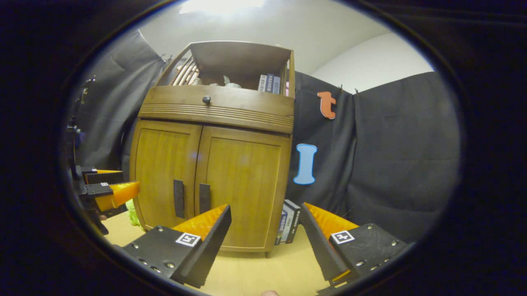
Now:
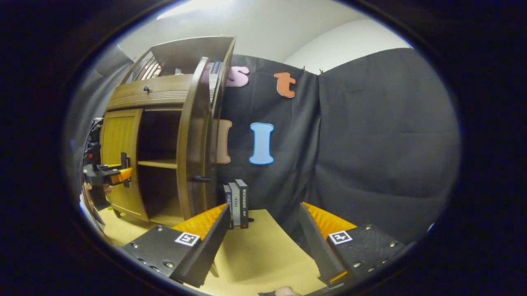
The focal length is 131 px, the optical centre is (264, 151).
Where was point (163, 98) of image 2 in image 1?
[229, 116]
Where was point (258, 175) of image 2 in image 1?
[301, 194]
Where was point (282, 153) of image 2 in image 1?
[323, 174]
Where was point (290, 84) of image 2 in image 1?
[332, 104]
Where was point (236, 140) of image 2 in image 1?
hidden
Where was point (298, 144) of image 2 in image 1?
[337, 165]
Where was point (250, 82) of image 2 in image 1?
[296, 101]
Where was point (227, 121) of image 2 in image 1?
hidden
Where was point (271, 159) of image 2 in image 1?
[312, 180]
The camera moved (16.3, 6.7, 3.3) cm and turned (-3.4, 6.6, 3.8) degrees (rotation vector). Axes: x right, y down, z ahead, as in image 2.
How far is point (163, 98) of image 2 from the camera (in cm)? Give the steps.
Same point in image 1: (229, 116)
Lens distortion: too large to triangulate
Estimated depth ≈ 27.0 cm
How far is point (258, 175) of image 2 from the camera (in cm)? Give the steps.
Same point in image 1: (301, 194)
Lens distortion: too large to triangulate
Estimated depth ≈ 66.9 cm
